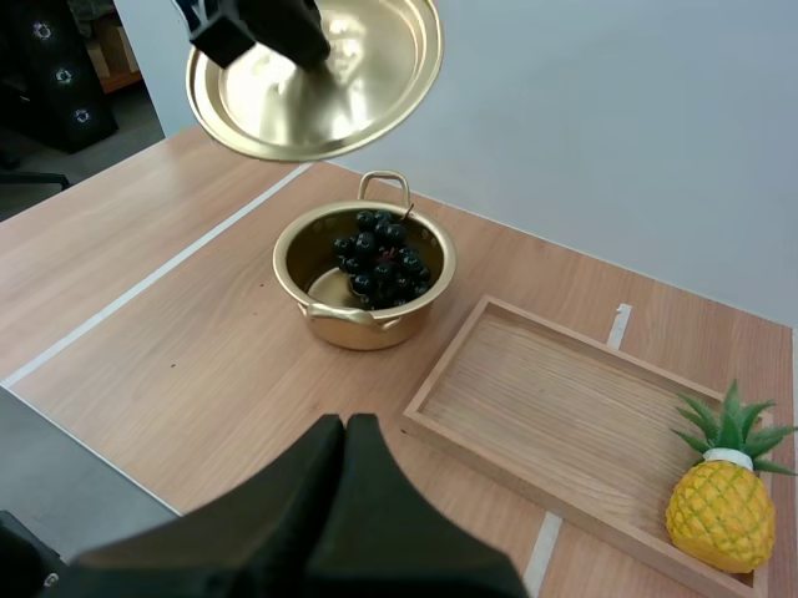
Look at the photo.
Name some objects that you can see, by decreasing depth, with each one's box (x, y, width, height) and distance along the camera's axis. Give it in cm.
- gold metal pot: [273, 171, 183, 179], 48.7 cm
- black grape bunch: [333, 211, 97, 99], 43.7 cm
- wooden tray: [404, 298, 364, 300], 39.7 cm
- yellow toy pineapple: [666, 381, 132, 192], 29.6 cm

